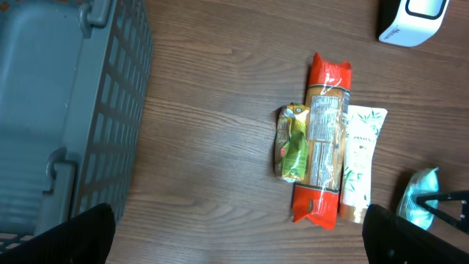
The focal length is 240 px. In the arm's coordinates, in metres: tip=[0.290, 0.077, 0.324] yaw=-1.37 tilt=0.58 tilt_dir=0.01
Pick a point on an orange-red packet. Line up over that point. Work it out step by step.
Orange-red packet: pixel (327, 95)
Spot straight below the gripper: (211, 172)
Error right in the image ≈ 0.199 m
Error up in the image ≈ 0.137 m
Image right, in the arm's axes = (cos(yaw), sin(yaw)) = (cos(-1.37), sin(-1.37)) = (0.199, -0.980)
Image up, in the arm's axes = (-sin(yaw), cos(yaw)) = (0.980, 0.199)
Move = error right × image right + error up × image up = 0.199 × (0.199, -0.980) + 0.137 × (0.980, 0.199) = (0.174, -0.168) m
New position = tip + move = (0.290, 0.077) + (0.174, -0.168) = (0.464, -0.091) m
Length of the move = √(0.174² + (-0.168)²) = 0.242 m
Lined up before the move (within 0.02 m)? 0.242 ≥ 0.02, so no
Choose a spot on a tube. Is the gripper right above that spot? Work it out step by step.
Tube: pixel (367, 117)
Spot straight below the gripper: (211, 172)
Error right in the image ≈ 0.284 m
Error up in the image ≈ 0.102 m
Image right, in the arm's axes = (cos(yaw), sin(yaw)) = (cos(-1.37), sin(-1.37)) = (0.199, -0.980)
Image up, in the arm's axes = (-sin(yaw), cos(yaw)) = (0.980, 0.199)
Move = error right × image right + error up × image up = 0.284 × (0.199, -0.980) + 0.102 × (0.980, 0.199) = (0.156, -0.258) m
New position = tip + move = (0.290, 0.077) + (0.156, -0.258) = (0.446, -0.181) m
Length of the move = √(0.156² + (-0.258)²) = 0.301 m
Lined up (within 0.02 m)? 0.301 ≥ 0.02, so no
